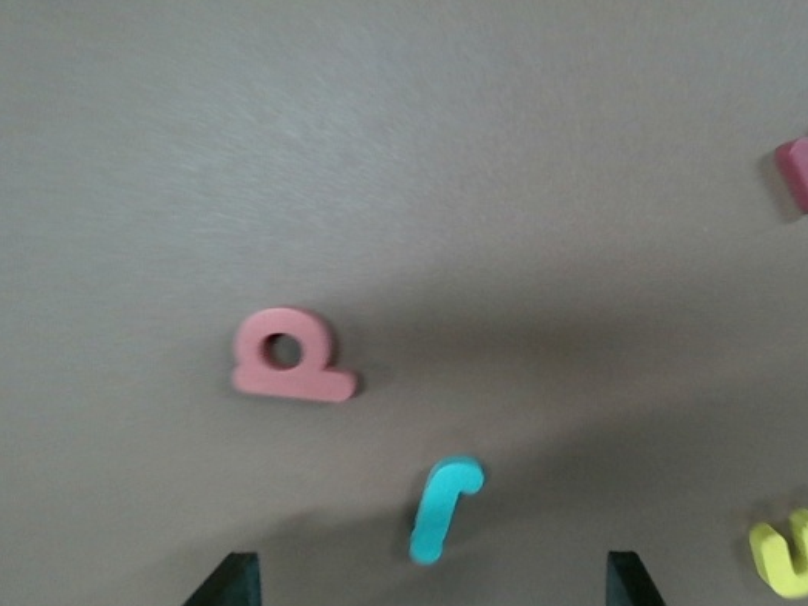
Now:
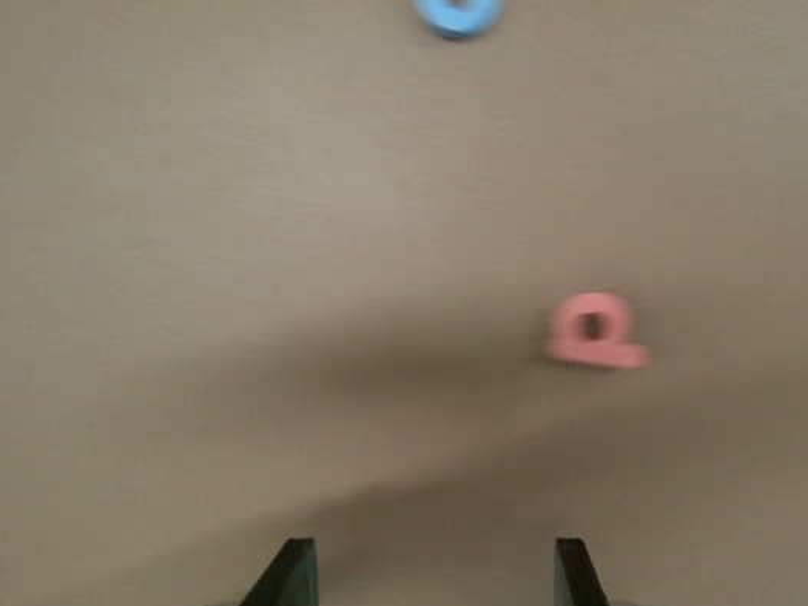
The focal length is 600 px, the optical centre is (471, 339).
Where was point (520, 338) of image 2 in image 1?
[198, 367]
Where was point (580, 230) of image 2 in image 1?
[265, 228]
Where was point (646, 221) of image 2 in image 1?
[356, 212]
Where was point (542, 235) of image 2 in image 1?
[213, 236]
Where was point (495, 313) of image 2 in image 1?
[162, 337]
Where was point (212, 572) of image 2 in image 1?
out of view
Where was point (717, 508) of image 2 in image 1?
[488, 571]
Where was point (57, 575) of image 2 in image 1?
out of view
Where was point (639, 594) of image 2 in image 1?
out of view
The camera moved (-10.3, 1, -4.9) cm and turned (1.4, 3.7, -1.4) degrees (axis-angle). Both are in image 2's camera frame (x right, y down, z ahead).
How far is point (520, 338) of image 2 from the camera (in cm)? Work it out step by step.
Match in image 1: (198, 367)
Lens distortion: small
Without the rotation = (198, 367) rotated by (-1.4, -3.7, 1.4) degrees = (149, 375)
Shift in x = 149 - 520 = -371 px
Pixels from centre = 149 - 471 = -322 px
Depth = (focal length * move right - pixels from centre * move ahead) / shift = (600 * (-10.3) - (-322) * (-4.9)) / (-371) = (-6180 - 1577.8) / (-371) = -7757.8 / (-371) = 20.9 cm
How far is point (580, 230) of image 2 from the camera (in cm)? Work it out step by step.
Match in image 1: (265, 228)
Lens distortion: small
Without the rotation = (265, 228) rotated by (-1.4, -3.7, 1.4) degrees = (224, 235)
Shift in x = 224 - 580 = -356 px
Pixels from centre = 224 - 471 = -247 px
Depth = (focal length * move right - pixels from centre * move ahead) / shift = (600 * (-10.3) - (-247) * (-4.9)) / (-356) = (-6180 - 1210.3) / (-356) = -7390.3 / (-356) = 20.8 cm
